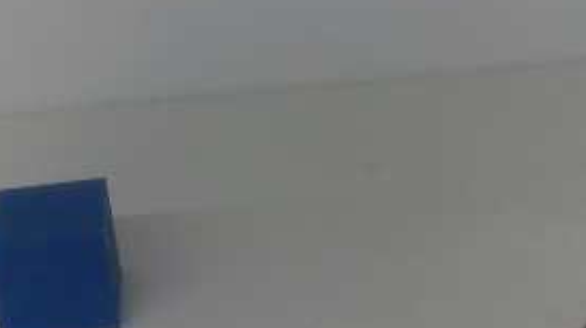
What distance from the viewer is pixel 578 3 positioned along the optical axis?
0.627m

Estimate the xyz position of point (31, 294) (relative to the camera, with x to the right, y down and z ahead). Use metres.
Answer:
(-0.110, 0.055, 0.405)

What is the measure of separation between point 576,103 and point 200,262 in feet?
0.874

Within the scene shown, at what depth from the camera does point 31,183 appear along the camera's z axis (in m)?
0.556

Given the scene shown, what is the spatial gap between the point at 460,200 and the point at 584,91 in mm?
159

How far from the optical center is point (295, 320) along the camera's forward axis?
0.422 meters

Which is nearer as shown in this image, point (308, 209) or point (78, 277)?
point (78, 277)

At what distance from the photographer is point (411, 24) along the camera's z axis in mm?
628

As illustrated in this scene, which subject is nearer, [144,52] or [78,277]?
[78,277]

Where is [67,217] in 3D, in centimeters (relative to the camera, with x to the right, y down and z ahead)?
(-9.6, 2.3, 40.9)

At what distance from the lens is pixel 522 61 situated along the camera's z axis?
64.5 cm

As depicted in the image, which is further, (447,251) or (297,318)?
(447,251)

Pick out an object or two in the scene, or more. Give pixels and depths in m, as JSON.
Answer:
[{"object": "blue cube", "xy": [52, 264], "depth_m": 0.400}]

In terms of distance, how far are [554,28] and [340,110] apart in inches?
5.94

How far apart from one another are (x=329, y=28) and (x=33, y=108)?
8.00 inches

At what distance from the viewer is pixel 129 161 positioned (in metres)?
0.573

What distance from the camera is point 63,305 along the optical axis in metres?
0.411

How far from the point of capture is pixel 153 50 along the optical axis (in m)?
0.626
